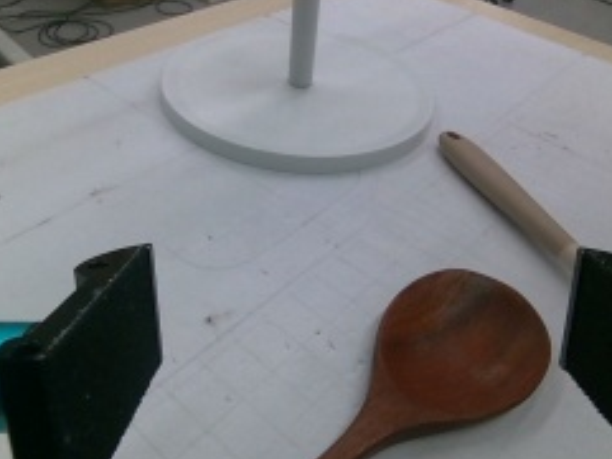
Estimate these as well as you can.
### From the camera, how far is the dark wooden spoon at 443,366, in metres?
0.245 m

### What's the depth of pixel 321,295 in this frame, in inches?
11.1 in

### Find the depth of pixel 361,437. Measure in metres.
0.212 m

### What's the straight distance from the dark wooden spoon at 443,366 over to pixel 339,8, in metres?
0.446 m

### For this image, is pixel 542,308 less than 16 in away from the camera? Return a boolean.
true

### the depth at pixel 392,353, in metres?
0.242 m

